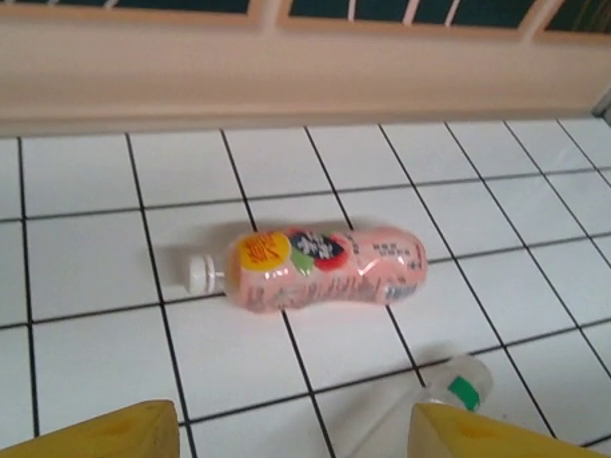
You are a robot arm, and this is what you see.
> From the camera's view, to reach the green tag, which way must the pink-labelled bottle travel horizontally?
right
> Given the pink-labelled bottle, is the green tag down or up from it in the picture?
down
